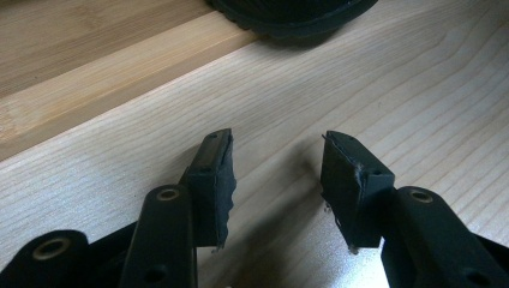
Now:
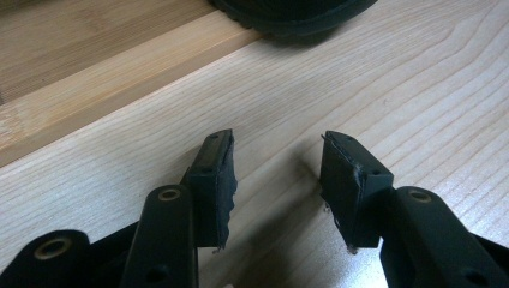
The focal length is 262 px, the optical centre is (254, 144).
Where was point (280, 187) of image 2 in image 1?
[277, 188]
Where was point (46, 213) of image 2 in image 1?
[37, 213]
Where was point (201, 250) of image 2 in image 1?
[199, 249]
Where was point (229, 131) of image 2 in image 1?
[228, 130]
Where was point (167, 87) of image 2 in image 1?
[164, 86]
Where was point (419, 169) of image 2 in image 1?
[413, 171]
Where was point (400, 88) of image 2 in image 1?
[394, 91]
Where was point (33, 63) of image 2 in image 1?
[25, 59]
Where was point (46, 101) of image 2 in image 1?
[39, 98]
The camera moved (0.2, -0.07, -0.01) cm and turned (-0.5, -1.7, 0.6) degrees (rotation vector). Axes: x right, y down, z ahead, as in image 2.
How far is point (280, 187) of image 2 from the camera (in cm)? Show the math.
In image 1: (277, 188)
Lens distortion: small
Corrected for the turn = (277, 188) rotated by (0.5, 1.7, -0.6) degrees = (285, 185)
Shift in x = 285 − 280 = 5 px, too small to triangulate
Estimated depth ≈ 10.9 cm
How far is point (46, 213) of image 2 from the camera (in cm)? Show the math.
In image 1: (37, 213)
Lens distortion: small
Corrected for the turn = (37, 213) rotated by (0.5, 1.7, -0.6) degrees = (51, 211)
Shift in x = 51 − 46 = 5 px, too small to triangulate
Estimated depth ≈ 10.1 cm
